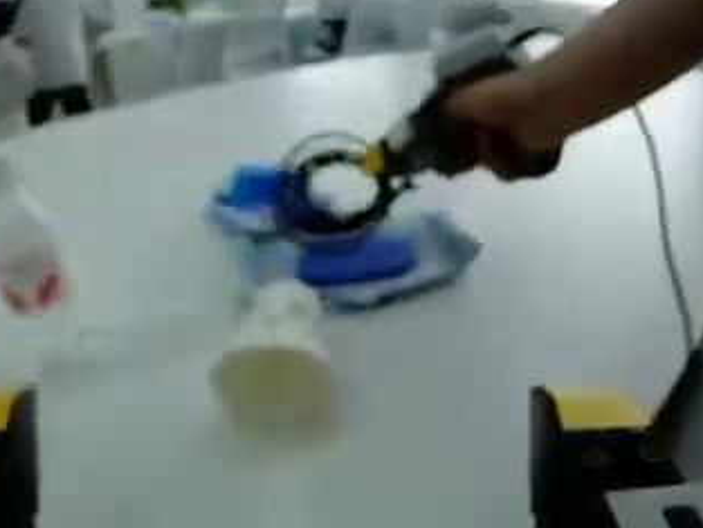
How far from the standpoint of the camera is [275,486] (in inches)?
10.19

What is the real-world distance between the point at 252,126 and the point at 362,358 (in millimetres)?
593

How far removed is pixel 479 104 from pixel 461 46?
53 mm

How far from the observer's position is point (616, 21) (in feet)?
0.784

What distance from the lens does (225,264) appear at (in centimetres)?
45.6

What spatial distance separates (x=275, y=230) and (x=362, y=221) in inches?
3.46

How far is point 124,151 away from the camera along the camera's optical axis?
0.740 meters

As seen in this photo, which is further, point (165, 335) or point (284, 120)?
point (284, 120)

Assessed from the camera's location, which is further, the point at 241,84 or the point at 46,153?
the point at 241,84

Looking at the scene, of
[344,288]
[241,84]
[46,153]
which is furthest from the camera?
[241,84]

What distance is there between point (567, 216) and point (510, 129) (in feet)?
0.832

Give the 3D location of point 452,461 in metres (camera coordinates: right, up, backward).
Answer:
(0.065, -0.122, -0.273)

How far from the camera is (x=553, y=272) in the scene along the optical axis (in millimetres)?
431

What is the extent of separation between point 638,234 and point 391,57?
3.658ft

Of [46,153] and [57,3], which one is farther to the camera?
[57,3]

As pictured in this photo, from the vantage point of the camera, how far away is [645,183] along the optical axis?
1.934ft

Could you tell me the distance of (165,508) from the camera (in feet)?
0.781

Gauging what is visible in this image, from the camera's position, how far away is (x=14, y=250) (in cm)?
26.2

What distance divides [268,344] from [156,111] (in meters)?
0.868

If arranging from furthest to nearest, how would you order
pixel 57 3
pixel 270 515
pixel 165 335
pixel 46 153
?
pixel 57 3 → pixel 46 153 → pixel 165 335 → pixel 270 515

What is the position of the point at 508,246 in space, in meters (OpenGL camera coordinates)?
(0.163, 0.015, -0.476)

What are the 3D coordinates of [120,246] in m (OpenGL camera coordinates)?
(-0.252, 0.015, -0.481)

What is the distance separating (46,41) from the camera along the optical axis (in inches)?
78.28
